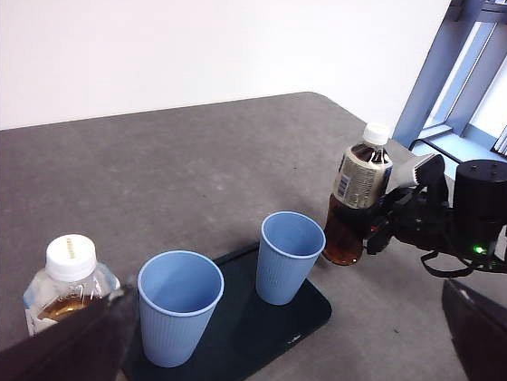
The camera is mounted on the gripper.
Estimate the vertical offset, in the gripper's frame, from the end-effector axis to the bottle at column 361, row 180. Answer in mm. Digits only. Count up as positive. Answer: -95
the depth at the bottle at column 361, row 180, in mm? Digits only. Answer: 522
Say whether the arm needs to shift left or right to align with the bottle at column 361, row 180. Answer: right
